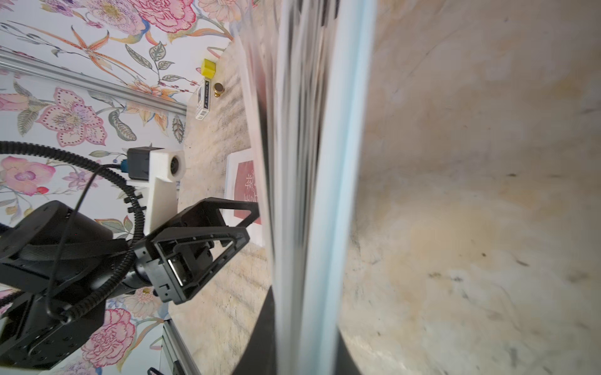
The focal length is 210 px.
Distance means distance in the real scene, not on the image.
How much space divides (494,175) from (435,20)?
0.122 metres

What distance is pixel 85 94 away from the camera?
2.194 feet

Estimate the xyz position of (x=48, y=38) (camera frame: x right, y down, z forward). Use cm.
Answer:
(-59.5, -32.0, 50.7)

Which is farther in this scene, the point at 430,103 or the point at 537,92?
the point at 430,103

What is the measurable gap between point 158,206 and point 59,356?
16.1 cm

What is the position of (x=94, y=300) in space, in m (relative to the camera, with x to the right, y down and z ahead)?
(-0.192, 0.109, 0.202)

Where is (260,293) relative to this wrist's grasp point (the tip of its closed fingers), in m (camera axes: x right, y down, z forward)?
(-0.050, 0.107, 0.216)

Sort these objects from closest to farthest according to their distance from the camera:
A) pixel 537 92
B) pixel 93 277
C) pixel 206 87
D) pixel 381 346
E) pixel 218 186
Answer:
pixel 537 92 < pixel 381 346 < pixel 93 277 < pixel 218 186 < pixel 206 87

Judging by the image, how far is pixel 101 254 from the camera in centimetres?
20.1

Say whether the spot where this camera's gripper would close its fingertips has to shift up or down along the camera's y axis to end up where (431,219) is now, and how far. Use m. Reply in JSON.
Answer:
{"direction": "up", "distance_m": 0.023}

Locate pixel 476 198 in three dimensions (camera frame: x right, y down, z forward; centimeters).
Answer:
(12.0, 1.1, 13.7)

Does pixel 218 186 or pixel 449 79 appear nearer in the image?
pixel 449 79

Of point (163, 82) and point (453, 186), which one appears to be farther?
point (163, 82)

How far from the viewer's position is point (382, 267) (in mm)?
179

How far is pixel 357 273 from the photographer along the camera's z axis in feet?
0.643

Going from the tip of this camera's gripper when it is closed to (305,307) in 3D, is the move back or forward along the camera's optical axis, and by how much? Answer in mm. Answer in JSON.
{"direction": "back", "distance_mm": 22}

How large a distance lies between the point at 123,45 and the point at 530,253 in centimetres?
77.5

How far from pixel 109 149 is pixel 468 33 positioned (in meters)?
0.911

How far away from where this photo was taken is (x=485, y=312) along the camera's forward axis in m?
0.128

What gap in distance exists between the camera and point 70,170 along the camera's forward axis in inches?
25.15

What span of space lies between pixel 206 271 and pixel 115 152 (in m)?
0.731

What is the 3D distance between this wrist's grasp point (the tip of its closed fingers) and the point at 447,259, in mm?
118

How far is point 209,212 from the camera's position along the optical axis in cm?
27.3

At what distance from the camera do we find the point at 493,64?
137 mm

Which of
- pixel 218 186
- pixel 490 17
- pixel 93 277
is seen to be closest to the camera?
pixel 490 17

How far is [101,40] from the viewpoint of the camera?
19.97 inches

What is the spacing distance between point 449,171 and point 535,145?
0.140ft
